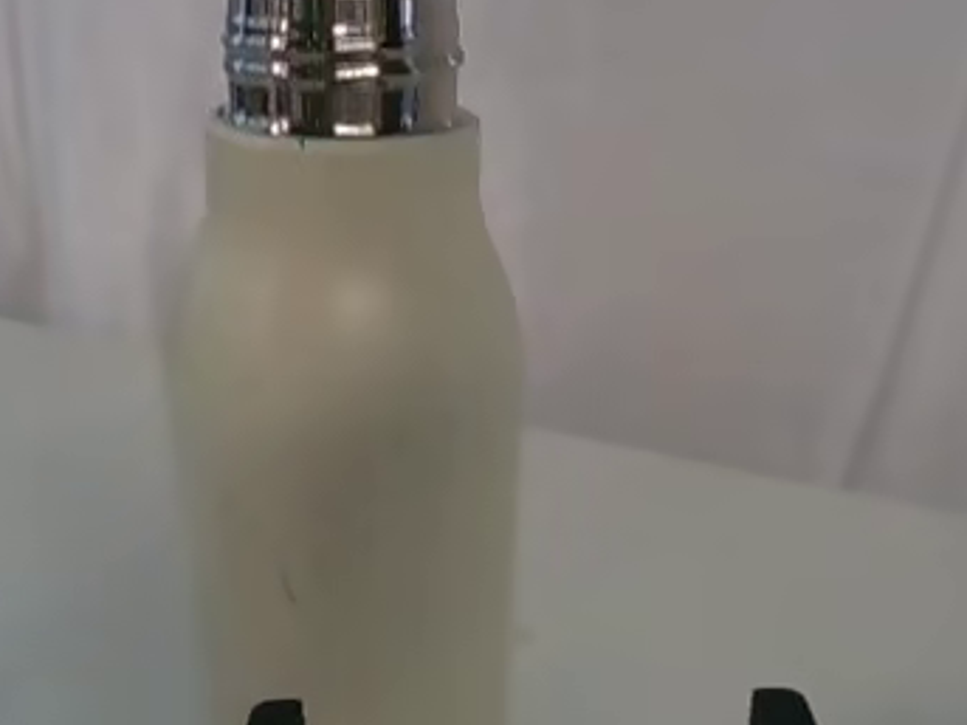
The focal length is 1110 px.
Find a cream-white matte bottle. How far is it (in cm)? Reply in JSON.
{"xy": [342, 325], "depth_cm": 17.3}
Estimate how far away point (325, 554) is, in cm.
18.5
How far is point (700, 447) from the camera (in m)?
0.580
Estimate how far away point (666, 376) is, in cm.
57.5
